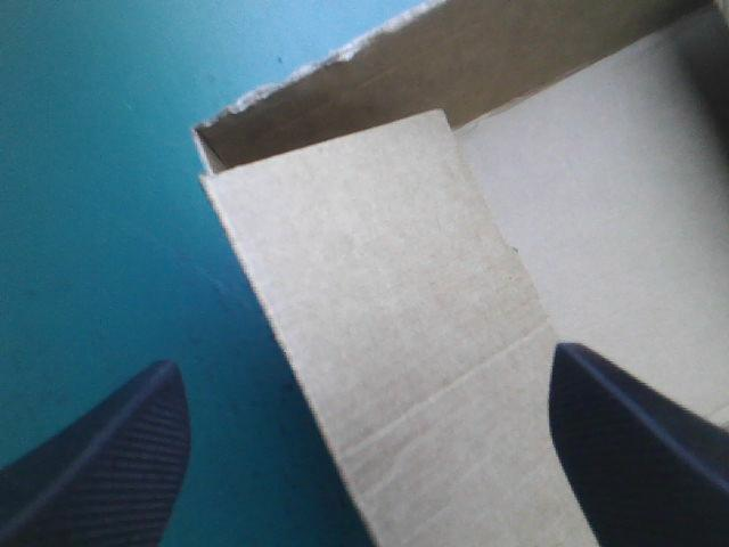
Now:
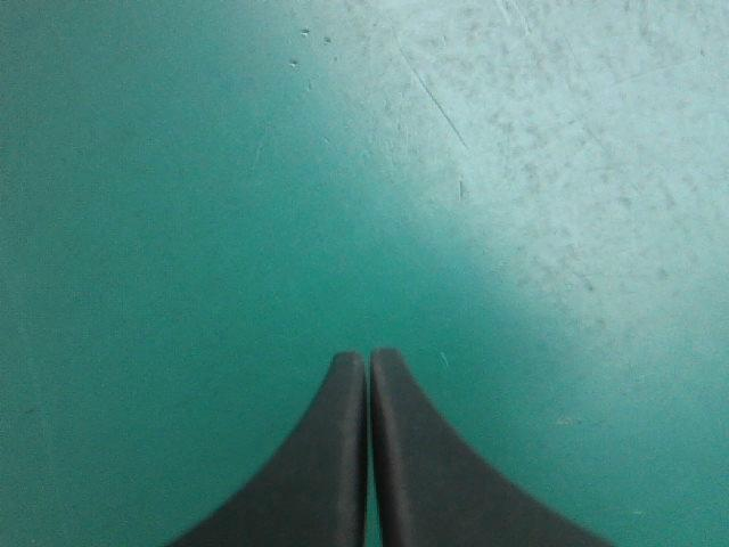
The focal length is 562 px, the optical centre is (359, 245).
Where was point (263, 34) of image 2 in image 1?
out of view
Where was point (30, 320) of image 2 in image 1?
out of view
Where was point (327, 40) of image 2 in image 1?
out of view
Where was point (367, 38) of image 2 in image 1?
out of view
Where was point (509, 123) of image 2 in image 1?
out of view
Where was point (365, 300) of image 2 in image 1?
out of view
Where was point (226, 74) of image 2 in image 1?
out of view
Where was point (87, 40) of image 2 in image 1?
out of view
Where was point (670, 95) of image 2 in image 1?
out of view
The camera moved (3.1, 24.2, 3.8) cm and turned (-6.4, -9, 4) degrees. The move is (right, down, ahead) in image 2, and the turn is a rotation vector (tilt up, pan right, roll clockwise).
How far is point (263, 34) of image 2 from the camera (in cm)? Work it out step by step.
Same point in image 1: out of view, so can't triangulate
Estimated depth ≈ 24.2 cm
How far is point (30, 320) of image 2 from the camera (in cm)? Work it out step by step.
Same point in image 1: out of view, so can't triangulate
Estimated depth ≈ 26.4 cm
